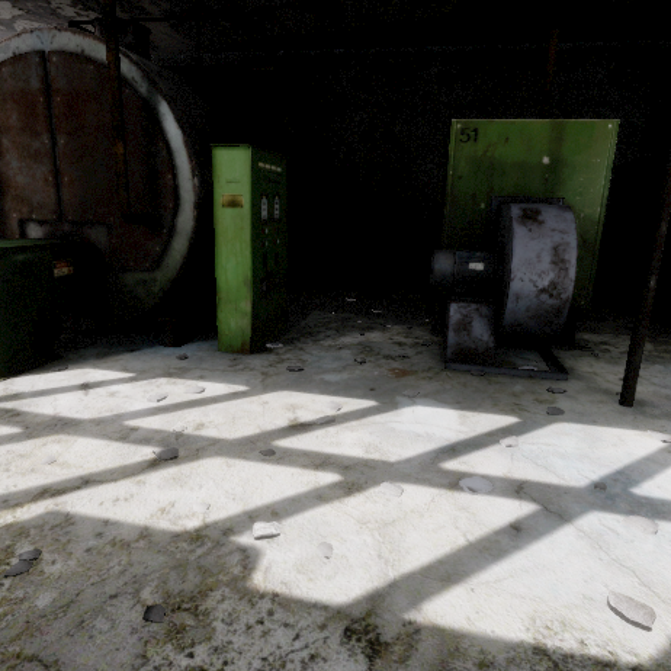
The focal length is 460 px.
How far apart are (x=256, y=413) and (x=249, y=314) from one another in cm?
178

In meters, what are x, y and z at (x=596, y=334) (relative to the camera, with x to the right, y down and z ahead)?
(4.11, -0.02, 7.24)

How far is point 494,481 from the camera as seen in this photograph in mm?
3278

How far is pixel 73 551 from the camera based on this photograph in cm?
256

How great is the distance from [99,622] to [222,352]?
390cm

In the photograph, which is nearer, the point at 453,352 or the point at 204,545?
the point at 204,545

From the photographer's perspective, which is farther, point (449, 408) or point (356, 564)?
point (449, 408)

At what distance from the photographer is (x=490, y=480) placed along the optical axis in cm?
330

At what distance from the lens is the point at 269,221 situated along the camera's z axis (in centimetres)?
592

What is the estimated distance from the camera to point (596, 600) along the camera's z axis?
231 centimetres

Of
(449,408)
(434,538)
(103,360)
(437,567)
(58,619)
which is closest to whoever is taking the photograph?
(58,619)

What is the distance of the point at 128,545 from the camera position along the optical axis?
2.61 meters

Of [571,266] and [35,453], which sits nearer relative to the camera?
[35,453]

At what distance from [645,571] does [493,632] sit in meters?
1.02

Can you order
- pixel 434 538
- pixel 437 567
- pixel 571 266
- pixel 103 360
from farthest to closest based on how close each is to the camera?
pixel 103 360
pixel 571 266
pixel 434 538
pixel 437 567

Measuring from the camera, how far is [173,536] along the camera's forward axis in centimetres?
268

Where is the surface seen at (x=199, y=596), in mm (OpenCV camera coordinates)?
(-648, 1244, 2294)

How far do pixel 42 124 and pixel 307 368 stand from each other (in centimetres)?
433

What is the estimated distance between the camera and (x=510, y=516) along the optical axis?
2918 mm

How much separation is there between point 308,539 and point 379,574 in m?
0.45

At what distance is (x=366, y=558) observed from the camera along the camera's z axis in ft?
8.37

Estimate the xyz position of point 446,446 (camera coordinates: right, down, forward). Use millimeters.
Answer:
(890, 880, 3733)

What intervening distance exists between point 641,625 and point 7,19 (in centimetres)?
1939
